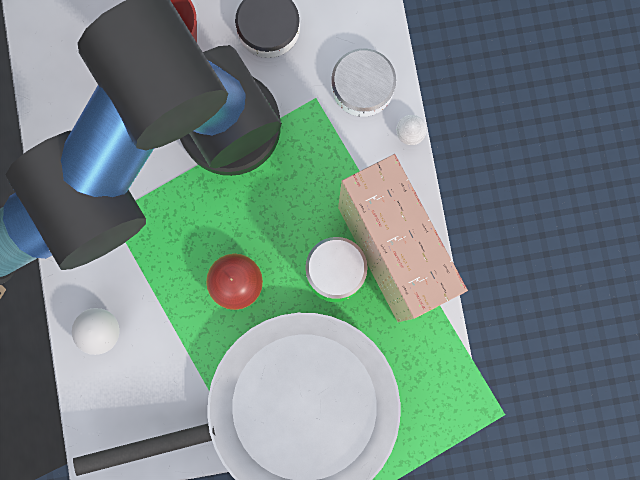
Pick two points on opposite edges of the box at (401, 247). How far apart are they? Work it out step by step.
Actual size ≈ 16.9 cm
Edge pixels: (361, 170), (433, 308)
Size in the image = √((433 − 361)² + (308 − 170)²) = 156 px
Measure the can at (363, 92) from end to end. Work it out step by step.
Actual size ≈ 8.9 cm
Edge pixels: (363, 48), (363, 116)
Size in the image = 116 − 48 = 68 px
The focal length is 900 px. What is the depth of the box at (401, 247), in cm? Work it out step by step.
Distance from the camera = focal length × actual size / size in the image = 900 × 16.9 / 156 = 97.5 cm
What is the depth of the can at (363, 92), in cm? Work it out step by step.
Distance from the camera = focal length × actual size / size in the image = 900 × 8.9 / 68 = 117.8 cm
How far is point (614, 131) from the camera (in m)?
2.11
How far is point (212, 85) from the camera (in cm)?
84.5
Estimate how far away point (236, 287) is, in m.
1.12
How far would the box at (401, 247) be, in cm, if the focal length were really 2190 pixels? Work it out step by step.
Distance from the camera = focal length × actual size / size in the image = 2190 × 16.9 / 156 = 237.2 cm
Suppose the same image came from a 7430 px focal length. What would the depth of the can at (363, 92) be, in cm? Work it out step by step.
Distance from the camera = focal length × actual size / size in the image = 7430 × 8.9 / 68 = 972.5 cm
